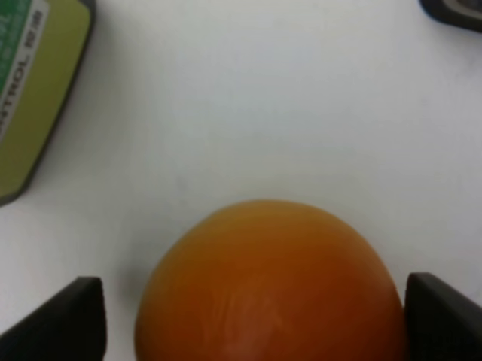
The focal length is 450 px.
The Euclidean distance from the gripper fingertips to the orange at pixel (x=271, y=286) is 3.0 cm.
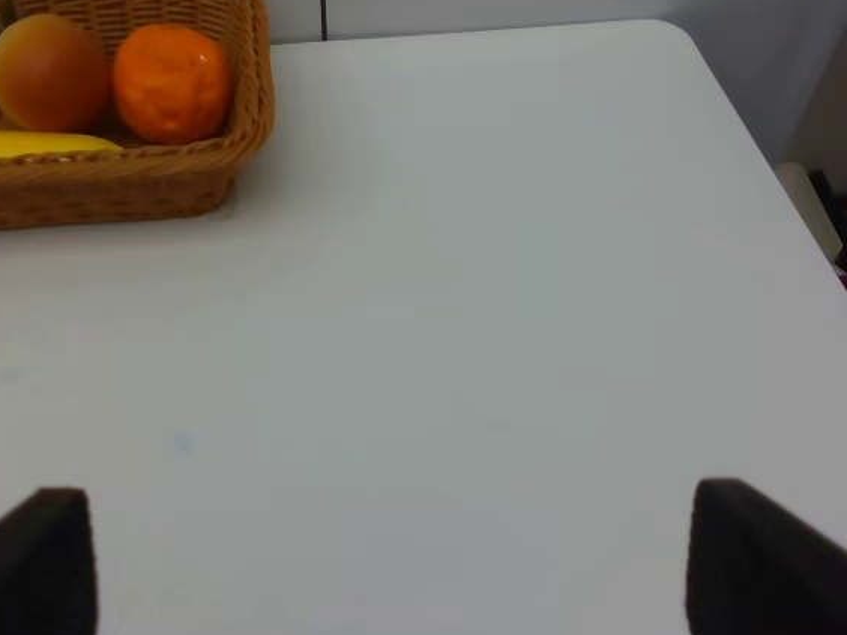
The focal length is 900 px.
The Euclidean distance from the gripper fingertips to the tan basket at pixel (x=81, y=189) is 39.4 cm.
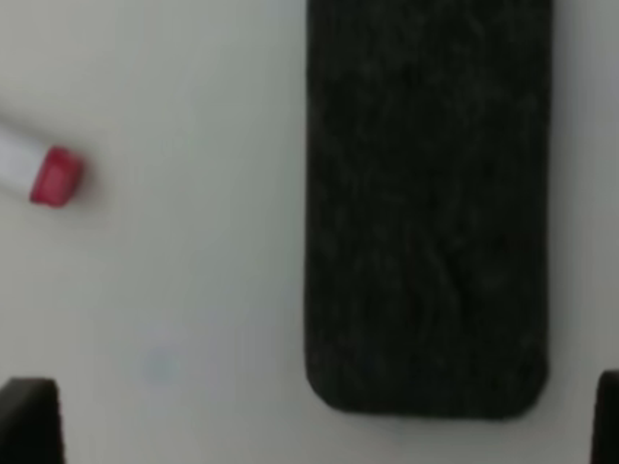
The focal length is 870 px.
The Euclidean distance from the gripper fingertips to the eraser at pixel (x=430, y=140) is 7.9 cm.
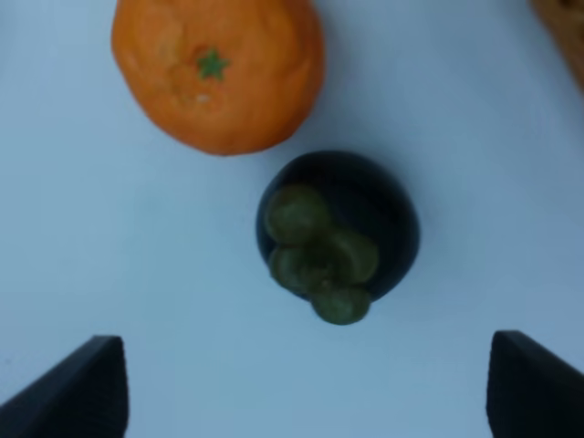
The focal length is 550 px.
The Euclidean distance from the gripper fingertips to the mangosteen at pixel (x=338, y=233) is 7.4 cm.
